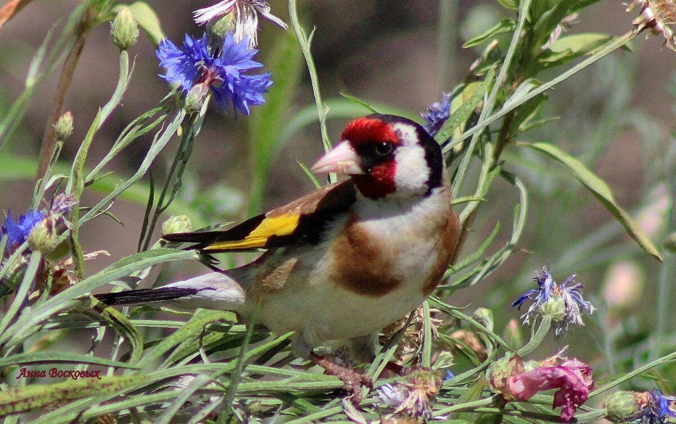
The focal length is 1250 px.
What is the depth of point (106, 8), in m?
0.312
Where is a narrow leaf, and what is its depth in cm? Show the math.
Position in the image: (598, 193)
Endpoints: (538, 142), (663, 260)
Size in pixels = √((663 - 538)² + (260 - 142)²) = 172 px
Physical size ≈ 4.6 cm
Distance from the camera = focal length · physical size / size in pixels = 1250 · 4.6 / 172 = 33.4 cm
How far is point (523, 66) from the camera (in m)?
0.345
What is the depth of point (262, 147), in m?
0.391
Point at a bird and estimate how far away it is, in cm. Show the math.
Position in the image: (335, 246)
Endpoints: (105, 302), (446, 183)
Size in pixels = √((446 - 105)² + (302 - 183)²) = 361 px
Physical size ≈ 9.8 cm
Distance from the camera = focal length · physical size / size in pixels = 1250 · 9.8 / 361 = 33.9 cm
